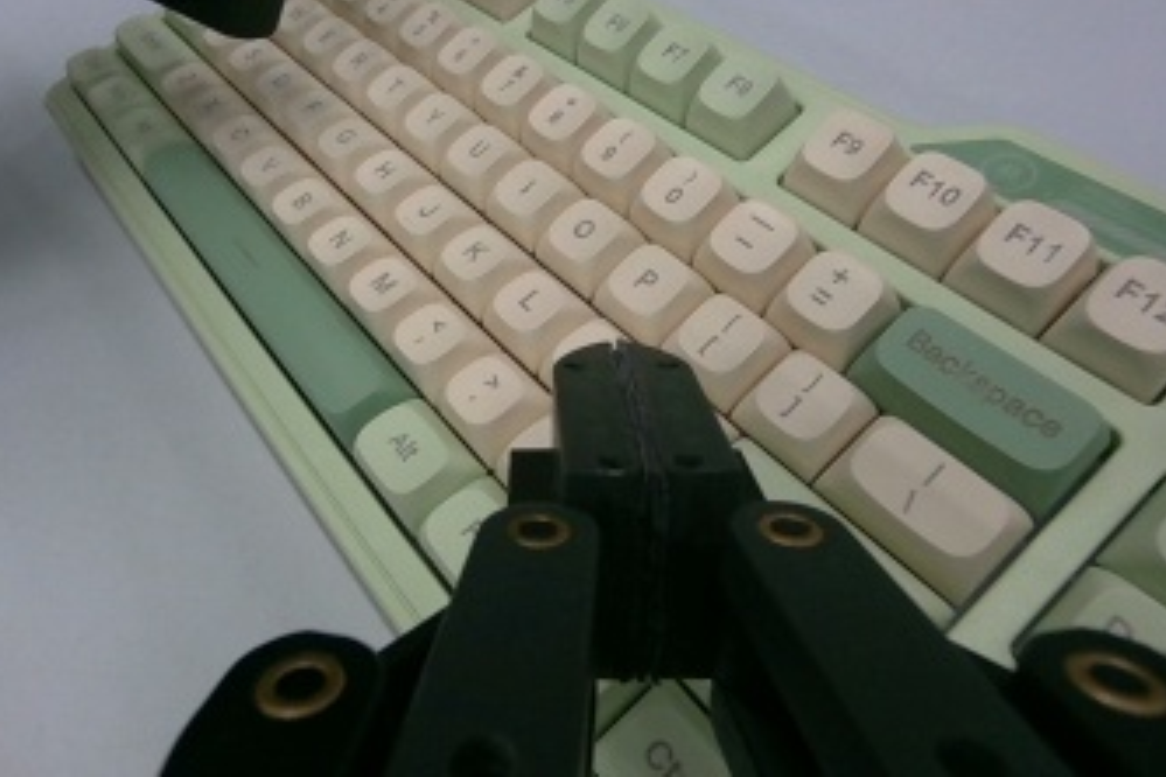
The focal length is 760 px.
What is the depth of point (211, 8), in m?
0.175
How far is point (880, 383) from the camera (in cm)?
12.6
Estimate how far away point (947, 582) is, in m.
0.111
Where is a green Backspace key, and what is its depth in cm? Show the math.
Position in the image: (985, 397)
Opposite edges: (951, 449), (1016, 358)
Span in the image = √((1016 − 951)² + (449 − 358)²) = 112 px
True span ≈ 1.8 cm
Depth = focal length × true span / span in the image = 760 × 1.8 / 112 = 12.2 cm
